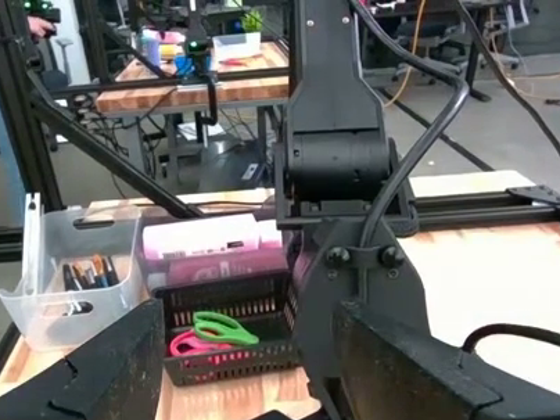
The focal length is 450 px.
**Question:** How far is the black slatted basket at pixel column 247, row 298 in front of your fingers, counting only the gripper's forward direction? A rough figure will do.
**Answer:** Approx. 359 millimetres

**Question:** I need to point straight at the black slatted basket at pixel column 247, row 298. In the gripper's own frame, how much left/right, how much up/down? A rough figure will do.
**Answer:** 25 millimetres to the right / 178 millimetres down

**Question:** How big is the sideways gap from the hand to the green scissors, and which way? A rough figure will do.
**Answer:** 11 millimetres to the left

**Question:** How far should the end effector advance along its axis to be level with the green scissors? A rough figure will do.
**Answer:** Approx. 322 millimetres

